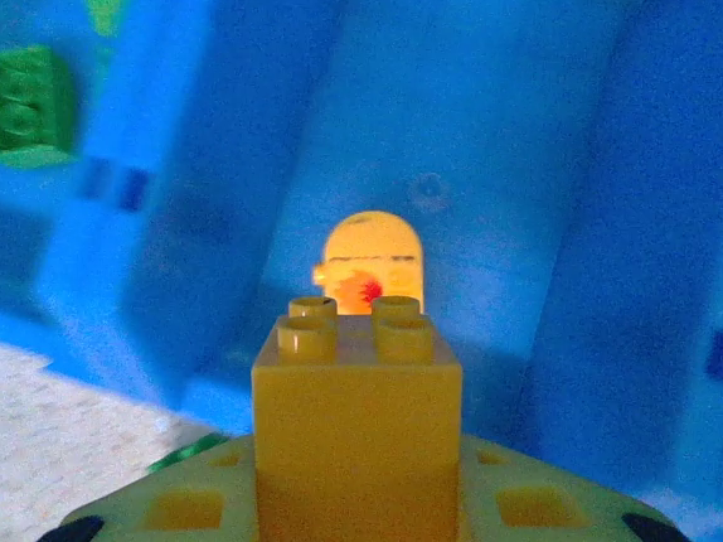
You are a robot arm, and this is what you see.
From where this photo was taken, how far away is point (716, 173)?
5.1 inches
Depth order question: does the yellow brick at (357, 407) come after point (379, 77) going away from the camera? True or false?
false
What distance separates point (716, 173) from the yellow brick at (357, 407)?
4.7 inches
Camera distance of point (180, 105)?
4.7 inches
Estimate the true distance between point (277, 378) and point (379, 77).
7.6 inches
